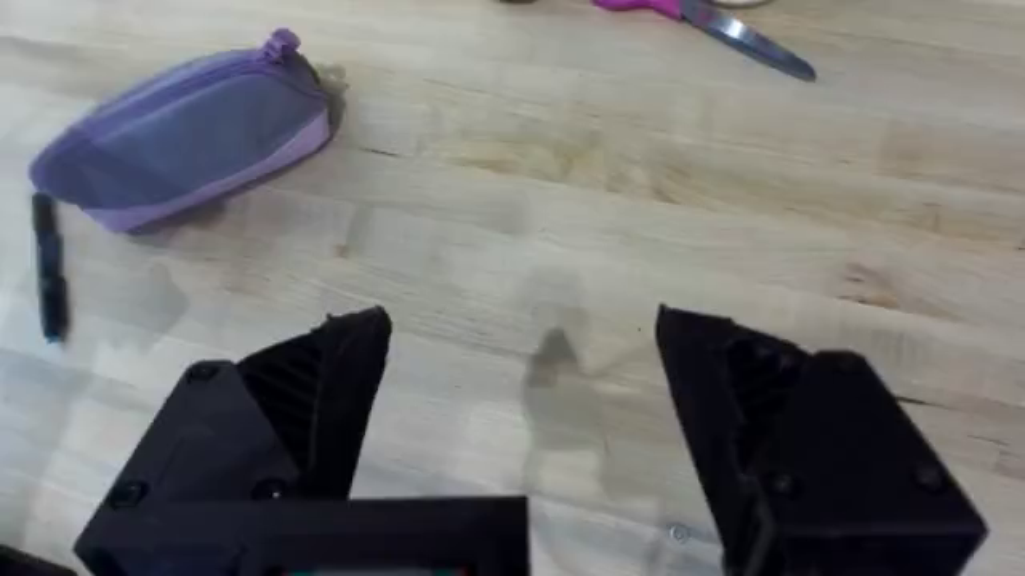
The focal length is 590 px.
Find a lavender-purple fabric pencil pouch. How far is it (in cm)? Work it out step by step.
Position in the image: (226, 119)
Edges: (53, 196), (316, 78)
Span in pixels = √((316 - 53)² + (196 - 78)²) = 288 px
Real span ≈ 21.8 cm
Depth = focal length × real span / span in pixels = 590 × 21.8 / 288 = 44.7 cm
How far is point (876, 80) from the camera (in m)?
0.415
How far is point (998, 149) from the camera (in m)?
0.395
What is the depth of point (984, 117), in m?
0.400
